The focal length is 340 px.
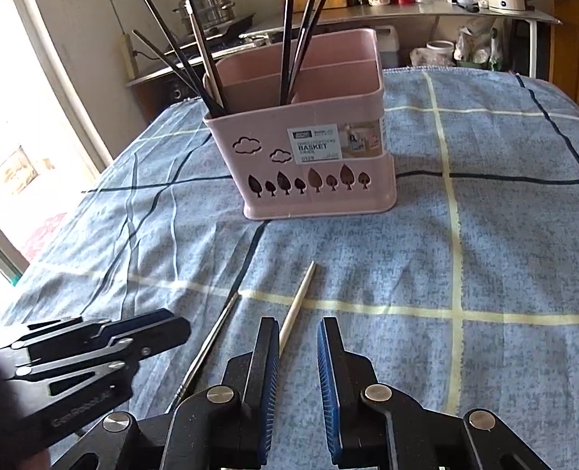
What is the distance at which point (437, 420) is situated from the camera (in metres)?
0.067

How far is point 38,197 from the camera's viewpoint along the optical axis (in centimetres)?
270.0

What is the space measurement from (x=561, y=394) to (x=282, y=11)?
1775 mm

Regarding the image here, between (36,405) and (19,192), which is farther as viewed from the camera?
(19,192)

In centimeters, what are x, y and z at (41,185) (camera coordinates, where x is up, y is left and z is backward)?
(54.9, 266.6, -290.0)

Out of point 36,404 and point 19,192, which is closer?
point 36,404

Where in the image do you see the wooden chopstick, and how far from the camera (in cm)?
[295, 309], 23.9 cm

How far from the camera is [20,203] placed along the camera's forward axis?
9.216 feet

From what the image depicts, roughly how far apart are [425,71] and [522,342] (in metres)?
0.480

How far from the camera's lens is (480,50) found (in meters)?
1.157

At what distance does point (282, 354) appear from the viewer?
217mm

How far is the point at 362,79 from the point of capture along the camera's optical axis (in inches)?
10.01

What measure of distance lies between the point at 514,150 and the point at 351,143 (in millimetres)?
201

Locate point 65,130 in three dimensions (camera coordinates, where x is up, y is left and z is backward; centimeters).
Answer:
(50.2, 105.7, -129.1)

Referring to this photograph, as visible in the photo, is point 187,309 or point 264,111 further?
point 187,309

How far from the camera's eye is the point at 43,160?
120.38 inches

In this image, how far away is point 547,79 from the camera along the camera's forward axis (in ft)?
3.231

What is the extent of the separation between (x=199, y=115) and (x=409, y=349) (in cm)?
55.8
